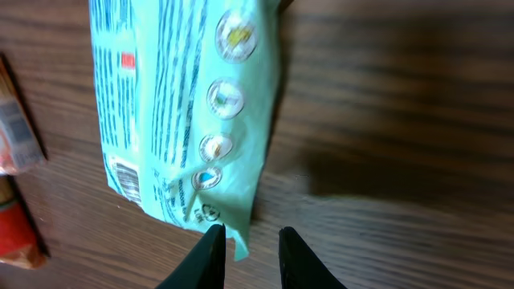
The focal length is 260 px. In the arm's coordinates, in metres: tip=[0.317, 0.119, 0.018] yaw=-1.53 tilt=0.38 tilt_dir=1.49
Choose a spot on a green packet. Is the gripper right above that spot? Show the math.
Green packet: pixel (186, 52)
Spot straight below the gripper: (275, 201)
Gap right in the picture ≈ -0.027 m
Gap up in the picture ≈ 0.063 m
Picture right, in the arm's axes = (cos(yaw), sin(yaw)) = (cos(-1.53), sin(-1.53)) = (0.041, -0.999)
Picture up, in the arm's axes = (-sin(yaw), cos(yaw)) = (0.999, 0.041)
Move = gap right × picture right + gap up × picture up = -0.027 × (0.041, -0.999) + 0.063 × (0.999, 0.041) = (0.062, 0.030) m
New position = tip + move = (0.317, 0.119) + (0.062, 0.030) = (0.379, 0.149) m
Distance to move = √(0.062² + 0.030²) = 0.069 m
Lined up (within 0.02 m)? 0.069 ≥ 0.02, so no
